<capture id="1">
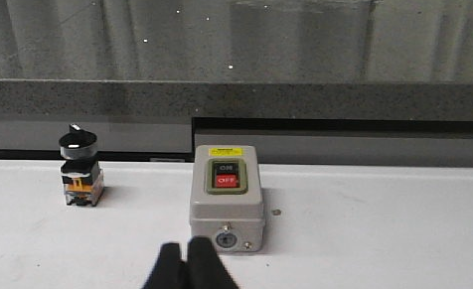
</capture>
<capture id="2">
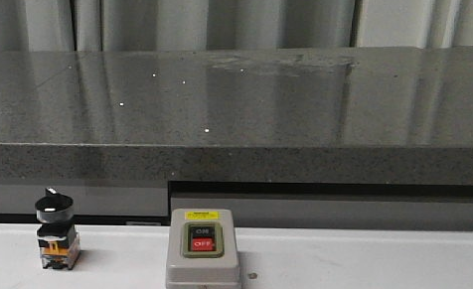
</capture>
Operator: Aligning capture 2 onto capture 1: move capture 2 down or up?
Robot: Up
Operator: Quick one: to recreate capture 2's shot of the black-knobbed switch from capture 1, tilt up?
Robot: Yes
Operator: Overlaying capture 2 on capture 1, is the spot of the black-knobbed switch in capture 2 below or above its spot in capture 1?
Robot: Below
